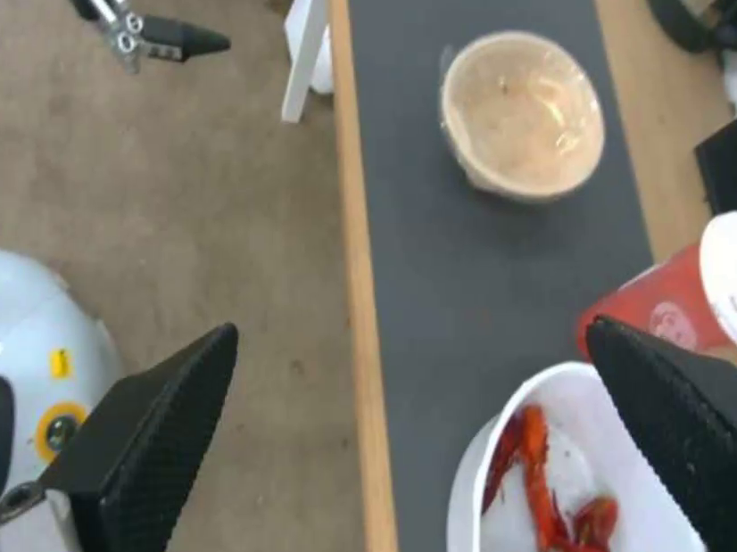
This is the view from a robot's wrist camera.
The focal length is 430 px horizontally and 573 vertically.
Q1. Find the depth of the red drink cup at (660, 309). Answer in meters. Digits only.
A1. 0.390

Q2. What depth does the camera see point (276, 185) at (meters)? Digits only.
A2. 1.241

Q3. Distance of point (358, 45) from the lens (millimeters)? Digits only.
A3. 510

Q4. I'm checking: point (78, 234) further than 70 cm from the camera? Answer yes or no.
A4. yes

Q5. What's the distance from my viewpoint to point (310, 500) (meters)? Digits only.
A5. 1.083

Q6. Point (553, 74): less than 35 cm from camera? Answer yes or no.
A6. no

